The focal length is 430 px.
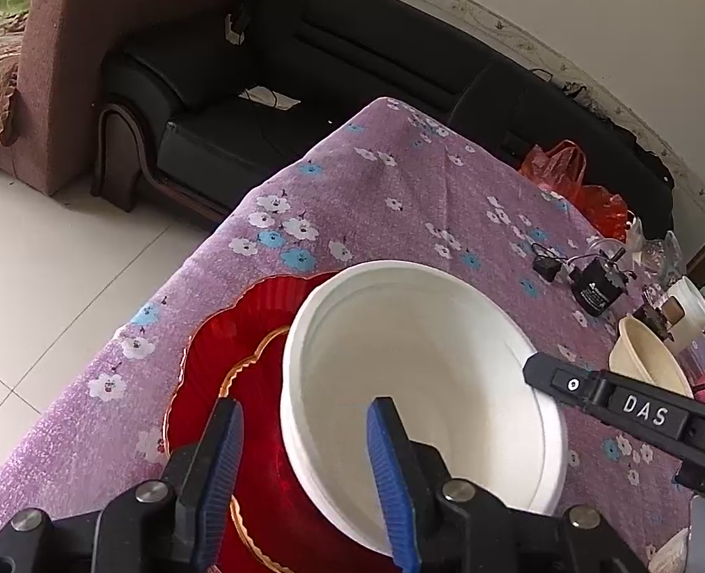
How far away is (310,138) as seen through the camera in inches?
48.97

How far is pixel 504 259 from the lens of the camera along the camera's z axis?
46.9cm

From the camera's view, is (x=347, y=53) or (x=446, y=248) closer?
(x=446, y=248)

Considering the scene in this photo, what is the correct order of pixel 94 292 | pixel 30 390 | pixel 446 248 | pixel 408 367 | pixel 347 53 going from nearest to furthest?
pixel 408 367 < pixel 446 248 < pixel 30 390 < pixel 94 292 < pixel 347 53

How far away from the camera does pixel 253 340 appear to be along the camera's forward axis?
0.710ft

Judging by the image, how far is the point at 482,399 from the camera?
0.222 metres

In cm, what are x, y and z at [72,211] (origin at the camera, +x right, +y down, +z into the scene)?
(-90.6, -25.5, 116.9)

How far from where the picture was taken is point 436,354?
8.94 inches

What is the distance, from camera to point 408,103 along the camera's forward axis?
135.9 cm

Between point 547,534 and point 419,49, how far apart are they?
1.535 meters

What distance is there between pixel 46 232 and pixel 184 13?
85.2cm

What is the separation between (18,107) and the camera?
90.4 centimetres

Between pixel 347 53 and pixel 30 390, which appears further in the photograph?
pixel 347 53

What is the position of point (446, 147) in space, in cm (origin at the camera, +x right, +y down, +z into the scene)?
(14.7, -21.2, 62.5)

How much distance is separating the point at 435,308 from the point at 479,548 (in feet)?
0.554

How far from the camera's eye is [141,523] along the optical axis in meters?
0.057

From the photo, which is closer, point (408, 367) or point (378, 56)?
point (408, 367)

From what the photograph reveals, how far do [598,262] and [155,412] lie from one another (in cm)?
50.6

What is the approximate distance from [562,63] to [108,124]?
1664 millimetres

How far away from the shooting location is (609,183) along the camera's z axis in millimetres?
1358

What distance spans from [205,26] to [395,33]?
0.654 m

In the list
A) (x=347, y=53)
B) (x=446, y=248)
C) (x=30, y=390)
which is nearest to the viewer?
(x=446, y=248)

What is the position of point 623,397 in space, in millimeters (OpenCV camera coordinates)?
(99, 39, 129)
